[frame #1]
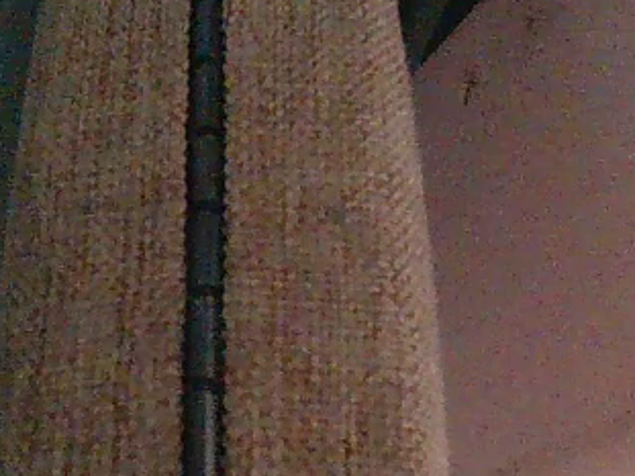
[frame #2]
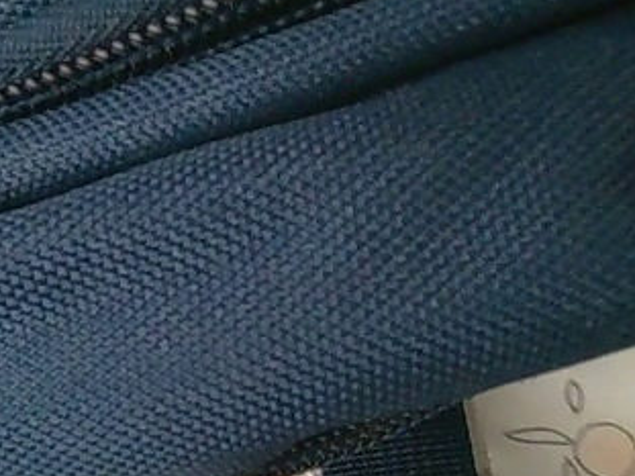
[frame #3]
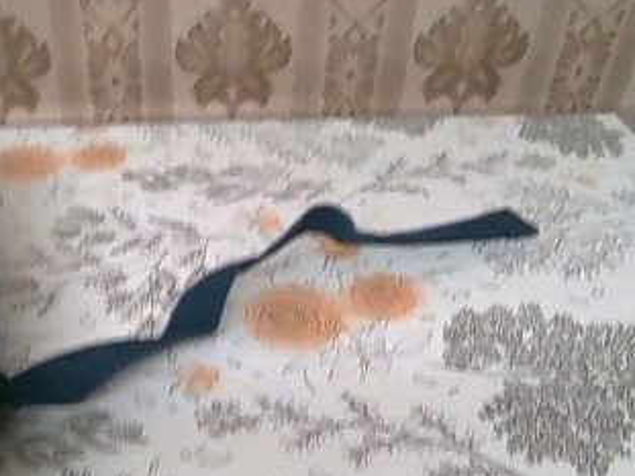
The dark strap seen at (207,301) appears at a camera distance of 13 inches.
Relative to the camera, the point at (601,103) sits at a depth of 22 inches.
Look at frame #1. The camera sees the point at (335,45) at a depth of 3 inches.
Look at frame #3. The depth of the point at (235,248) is 14 inches.
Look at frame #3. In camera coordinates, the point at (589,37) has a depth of 20 inches.
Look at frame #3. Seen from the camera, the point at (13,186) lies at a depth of 16 inches.
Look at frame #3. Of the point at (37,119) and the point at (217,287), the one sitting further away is the point at (37,119).
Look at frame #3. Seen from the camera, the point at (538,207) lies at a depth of 16 inches.
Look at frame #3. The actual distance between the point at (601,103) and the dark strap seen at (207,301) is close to 13 inches.
